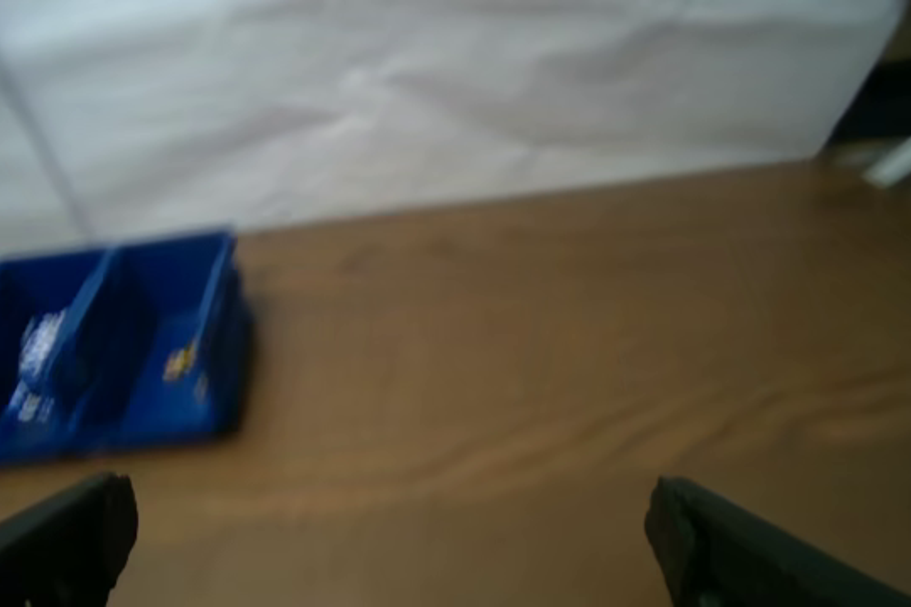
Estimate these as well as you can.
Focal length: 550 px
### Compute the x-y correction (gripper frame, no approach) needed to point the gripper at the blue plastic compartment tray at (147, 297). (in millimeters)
212 mm to the left / 134 mm down

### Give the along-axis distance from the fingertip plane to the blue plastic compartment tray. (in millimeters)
328 mm

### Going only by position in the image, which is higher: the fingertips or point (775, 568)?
the fingertips

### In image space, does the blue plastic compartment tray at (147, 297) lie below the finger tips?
no

